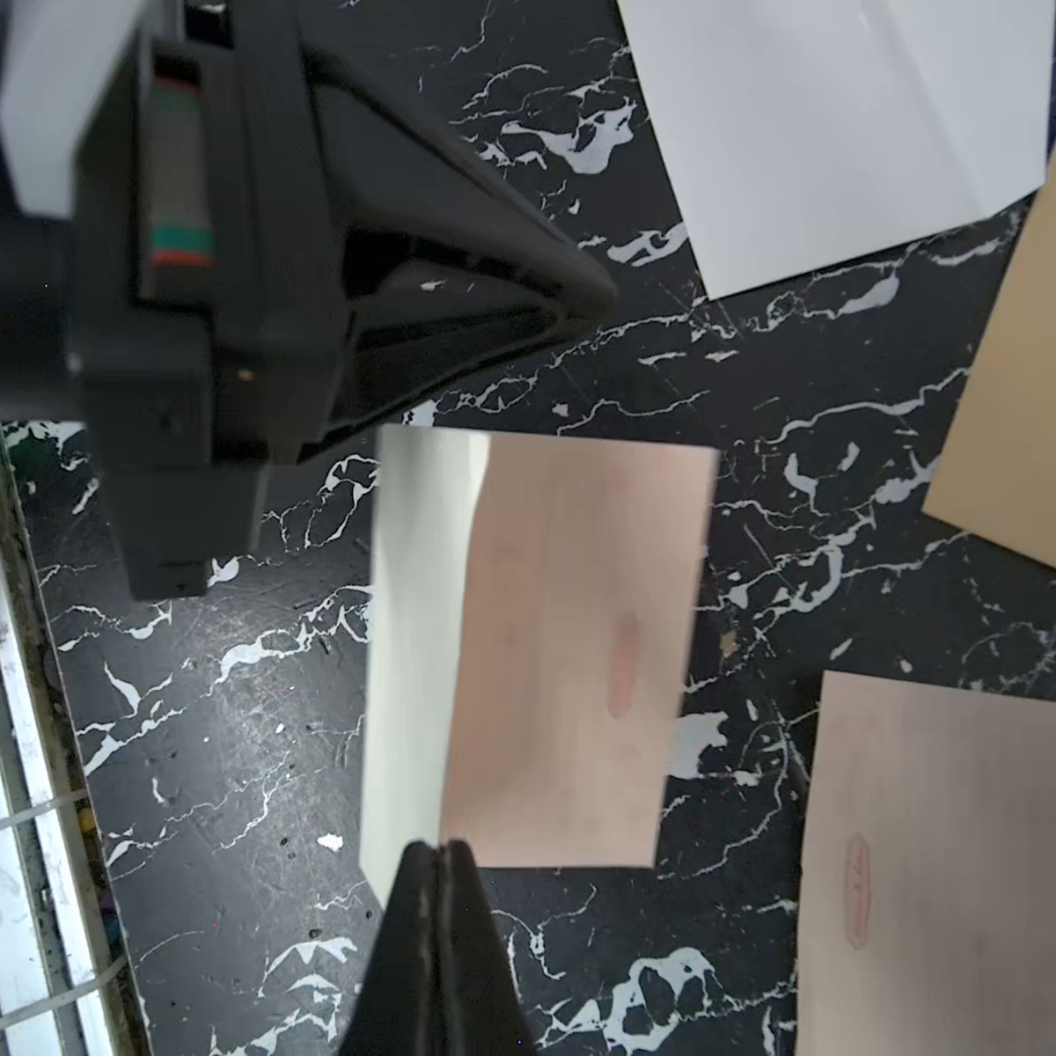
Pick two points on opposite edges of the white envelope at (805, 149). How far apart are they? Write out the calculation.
Physical span ≈ 15.0 cm
Edges: (661, 149), (1046, 149)
Span in the image = 1046 - 661 = 385 px
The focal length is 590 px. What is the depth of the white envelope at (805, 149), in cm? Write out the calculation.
Depth = focal length · physical span / span in the image = 590 · 15.0 / 385 = 23.0 cm
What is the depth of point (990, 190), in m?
0.235
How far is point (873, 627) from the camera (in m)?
0.219
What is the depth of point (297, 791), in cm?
22.7
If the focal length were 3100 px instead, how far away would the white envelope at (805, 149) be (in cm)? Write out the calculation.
Depth = focal length · physical span / span in the image = 3100 · 15.0 / 385 = 120.8 cm
